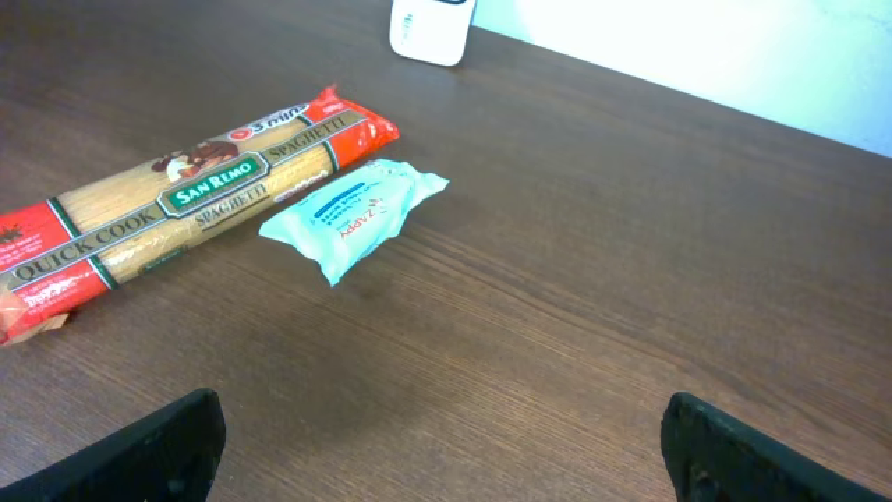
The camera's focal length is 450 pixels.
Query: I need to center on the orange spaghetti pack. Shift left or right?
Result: Left
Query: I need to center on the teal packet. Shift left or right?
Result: Left
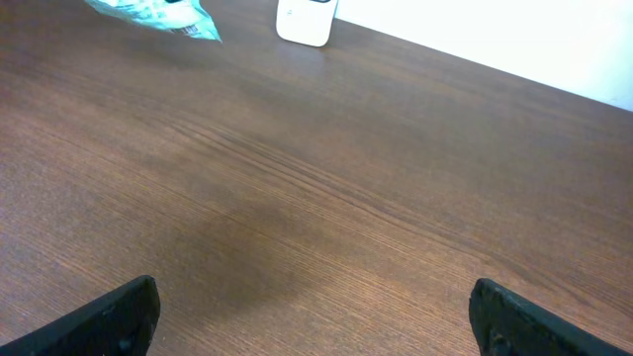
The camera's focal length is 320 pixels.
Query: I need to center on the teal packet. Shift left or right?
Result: Left
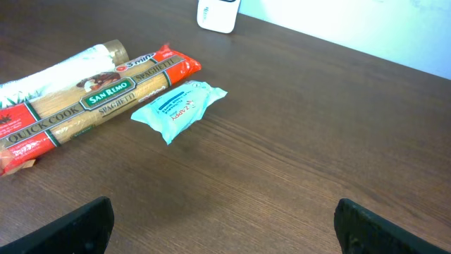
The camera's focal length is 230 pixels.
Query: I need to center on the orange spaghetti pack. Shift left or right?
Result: Left
